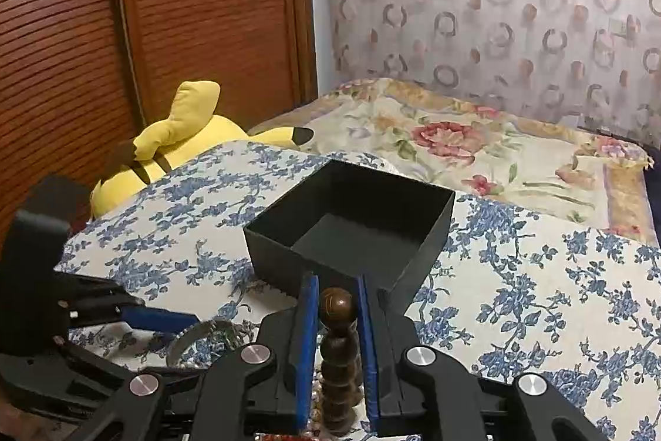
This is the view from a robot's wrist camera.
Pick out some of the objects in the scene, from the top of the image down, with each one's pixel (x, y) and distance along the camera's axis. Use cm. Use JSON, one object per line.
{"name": "yellow plush toy", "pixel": [191, 127], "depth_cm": 73.2}
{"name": "floral blanket", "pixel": [574, 175], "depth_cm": 94.1}
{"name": "black open box", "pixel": [344, 221], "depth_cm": 36.4}

